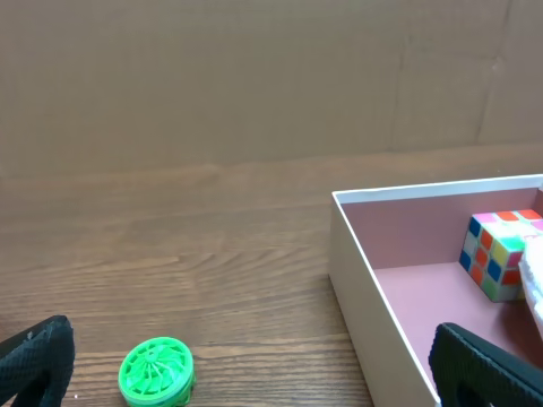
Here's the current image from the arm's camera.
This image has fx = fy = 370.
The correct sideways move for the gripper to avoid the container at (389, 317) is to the left.
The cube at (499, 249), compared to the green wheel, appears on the right side in the image.
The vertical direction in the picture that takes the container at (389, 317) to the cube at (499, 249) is up.
